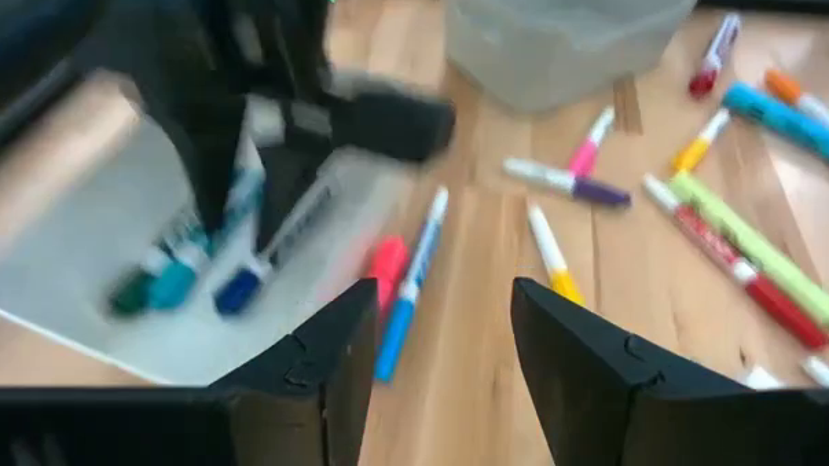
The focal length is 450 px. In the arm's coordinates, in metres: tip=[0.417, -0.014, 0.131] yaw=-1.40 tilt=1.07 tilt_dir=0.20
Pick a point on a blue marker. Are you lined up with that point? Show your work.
Blue marker: pixel (411, 285)
Spot straight below the gripper: (445, 453)
Gap right in the picture ≈ -0.015 m
Gap up in the picture ≈ 0.088 m
Picture right, in the arm's axes = (cos(yaw), sin(yaw)) = (cos(-1.40), sin(-1.40)) = (0.170, -0.985)
Picture up, in the arm's axes = (-sin(yaw), cos(yaw)) = (0.985, 0.170)
Move = gap right × picture right + gap up × picture up = -0.015 × (0.170, -0.985) + 0.088 × (0.985, 0.170) = (0.084, 0.030) m
New position = tip + move = (0.417, -0.014) + (0.084, 0.030) = (0.501, 0.016) m
Distance to move = √(0.084² + 0.030²) = 0.089 m
Lined up (within 0.02 m)? 0.089 ≥ 0.02, so no
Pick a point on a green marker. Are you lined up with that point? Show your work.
Green marker: pixel (814, 300)
Spot straight below the gripper: (445, 453)
Gap right in the picture ≈ 0.215 m
Gap up in the picture ≈ 0.076 m
Picture right, in the arm's axes = (cos(yaw), sin(yaw)) = (cos(-1.40), sin(-1.40)) = (0.170, -0.985)
Picture up, in the arm's axes = (-sin(yaw), cos(yaw)) = (0.985, 0.170)
Move = gap right × picture right + gap up × picture up = 0.215 × (0.170, -0.985) + 0.076 × (0.985, 0.170) = (0.111, -0.199) m
New position = tip + move = (0.417, -0.014) + (0.111, -0.199) = (0.528, -0.213) m
Distance to move = √(0.111² + (-0.199)²) = 0.228 m
Lined up (within 0.02 m)? 0.228 ≥ 0.02, so no
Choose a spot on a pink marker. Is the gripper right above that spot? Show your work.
Pink marker: pixel (583, 161)
Spot straight below the gripper: (445, 453)
Gap right in the picture ≈ 0.111 m
Gap up in the picture ≈ 0.189 m
Picture right, in the arm's axes = (cos(yaw), sin(yaw)) = (cos(-1.40), sin(-1.40)) = (0.170, -0.985)
Picture up, in the arm's axes = (-sin(yaw), cos(yaw)) = (0.985, 0.170)
Move = gap right × picture right + gap up × picture up = 0.111 × (0.170, -0.985) + 0.189 × (0.985, 0.170) = (0.205, -0.077) m
New position = tip + move = (0.417, -0.014) + (0.205, -0.077) = (0.622, -0.091) m
Distance to move = √(0.205² + (-0.077)²) = 0.219 m
Lined up (within 0.02 m)? 0.219 ≥ 0.02, so no
